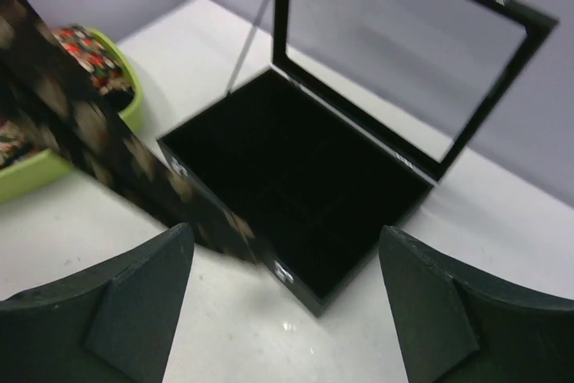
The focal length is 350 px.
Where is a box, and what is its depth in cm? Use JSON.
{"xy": [300, 183], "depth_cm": 51.4}
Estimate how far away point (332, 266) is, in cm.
43.8
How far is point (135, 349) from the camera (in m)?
0.09
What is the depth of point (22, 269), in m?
0.50
